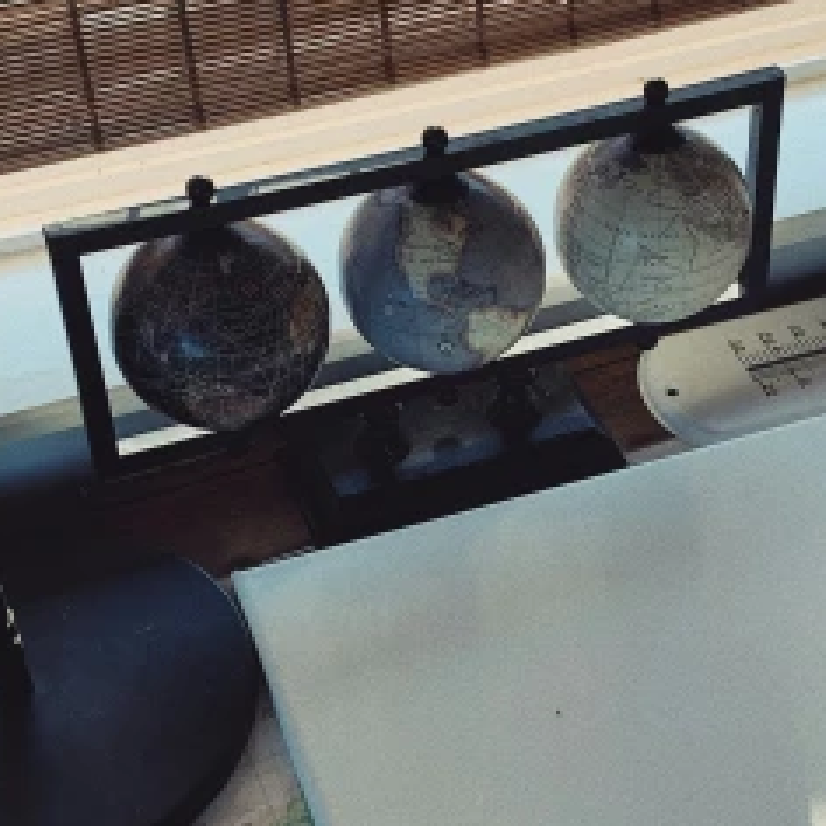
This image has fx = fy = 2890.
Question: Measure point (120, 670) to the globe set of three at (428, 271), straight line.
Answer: 18.5 cm

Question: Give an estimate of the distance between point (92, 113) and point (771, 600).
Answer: 30.7 cm

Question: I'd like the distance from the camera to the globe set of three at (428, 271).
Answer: 97.6 cm

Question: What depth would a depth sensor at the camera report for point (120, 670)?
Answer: 102.4 cm

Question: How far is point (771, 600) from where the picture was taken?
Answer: 101.5 cm

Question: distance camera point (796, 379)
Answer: 115.1 cm

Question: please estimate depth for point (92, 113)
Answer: 106.2 cm

